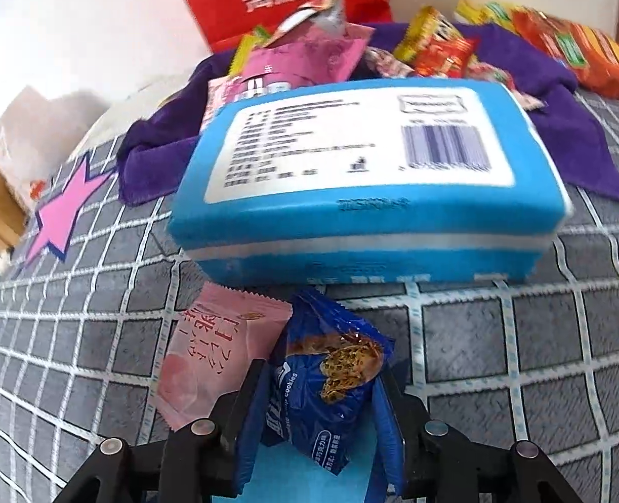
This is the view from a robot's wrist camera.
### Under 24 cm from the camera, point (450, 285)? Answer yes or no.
yes

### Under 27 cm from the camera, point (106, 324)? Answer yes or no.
yes

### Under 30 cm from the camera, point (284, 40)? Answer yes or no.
yes

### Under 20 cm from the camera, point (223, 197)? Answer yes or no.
yes

